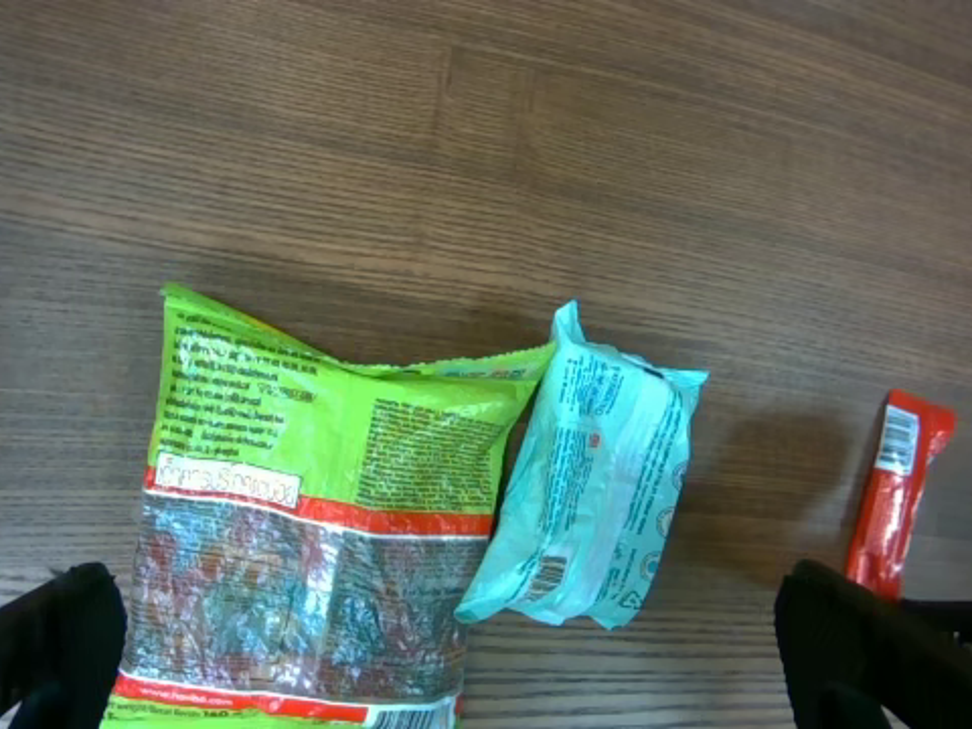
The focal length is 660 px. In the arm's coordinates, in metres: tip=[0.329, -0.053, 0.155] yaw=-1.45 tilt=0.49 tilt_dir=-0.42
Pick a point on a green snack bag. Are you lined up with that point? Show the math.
Green snack bag: pixel (310, 547)
Where the gripper would land: (344, 448)
Error right in the image ≈ -0.011 m
Error up in the image ≈ -0.036 m
Image right, in the arm's axes = (cos(yaw), sin(yaw)) = (cos(-1.45), sin(-1.45)) = (0.121, -0.993)
Image up, in the arm's axes = (-sin(yaw), cos(yaw)) = (0.993, 0.121)
Move = error right × image right + error up × image up = -0.011 × (0.121, -0.993) + (-0.036) × (0.993, 0.121) = (-0.037, 0.007) m
New position = tip + move = (0.329, -0.053) + (-0.037, 0.007) = (0.292, -0.046) m
Length of the move = √((-0.037)² + 0.007²) = 0.038 m
Lined up (within 0.02 m)? 0.038 ≥ 0.02, so no
